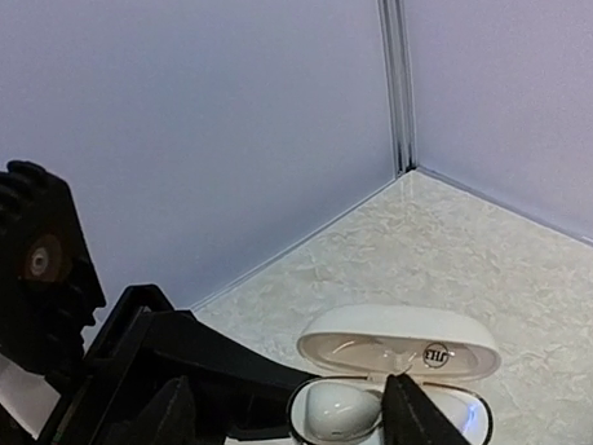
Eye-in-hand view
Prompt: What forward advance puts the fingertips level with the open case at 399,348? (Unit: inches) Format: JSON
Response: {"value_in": 0.4}

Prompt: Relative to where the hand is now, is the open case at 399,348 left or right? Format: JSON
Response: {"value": "right"}

